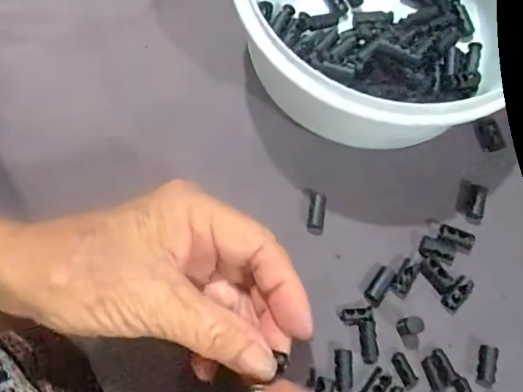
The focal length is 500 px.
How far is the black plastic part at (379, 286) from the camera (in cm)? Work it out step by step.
Opposite edges: (392, 268), (369, 303)
Physical span: about 2.2 cm
Apparent span = sqrt((392 - 369)^2 + (303 - 268)^2) = 42 px
Distance from the camera = focal length * physical span / apparent span = 500 * 2.2 / 42 = 26.2 cm
